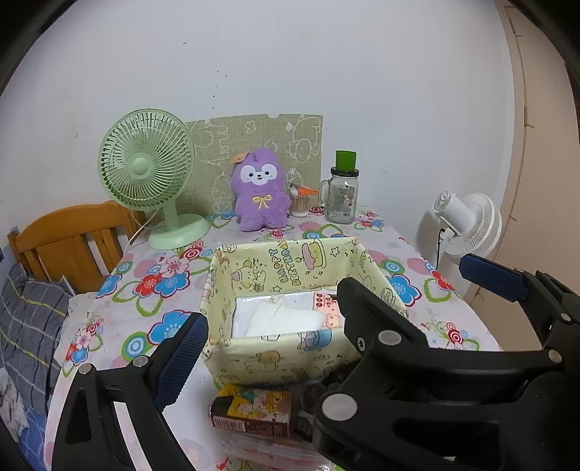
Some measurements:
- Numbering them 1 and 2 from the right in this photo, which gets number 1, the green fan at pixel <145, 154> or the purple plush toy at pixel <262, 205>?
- the purple plush toy
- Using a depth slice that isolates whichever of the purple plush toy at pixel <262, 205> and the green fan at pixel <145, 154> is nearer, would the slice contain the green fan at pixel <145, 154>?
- yes
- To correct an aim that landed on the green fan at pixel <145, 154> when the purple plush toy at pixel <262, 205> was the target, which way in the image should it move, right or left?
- right
